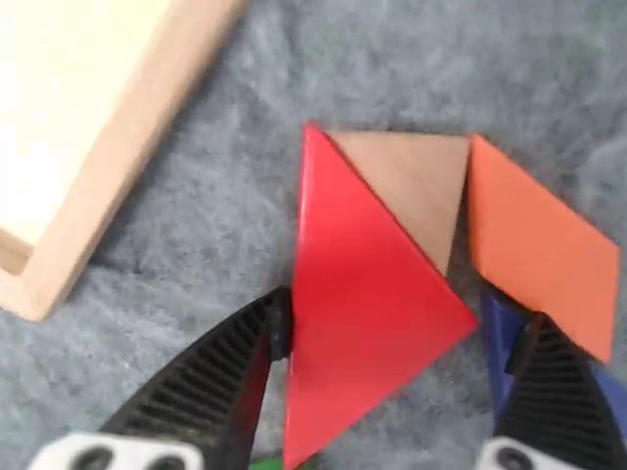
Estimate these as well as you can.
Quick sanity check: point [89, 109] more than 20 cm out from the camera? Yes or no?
No.
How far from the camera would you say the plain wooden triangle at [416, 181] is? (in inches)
4.0 in, roughly.
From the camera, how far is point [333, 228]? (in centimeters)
Roughly 10.2 cm.
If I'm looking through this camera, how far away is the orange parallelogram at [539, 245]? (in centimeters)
Somewhere near 10.8 cm.
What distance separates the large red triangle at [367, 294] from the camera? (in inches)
It's 4.2 in away.
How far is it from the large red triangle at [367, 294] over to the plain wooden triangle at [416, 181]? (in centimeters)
roughly 2.9 cm
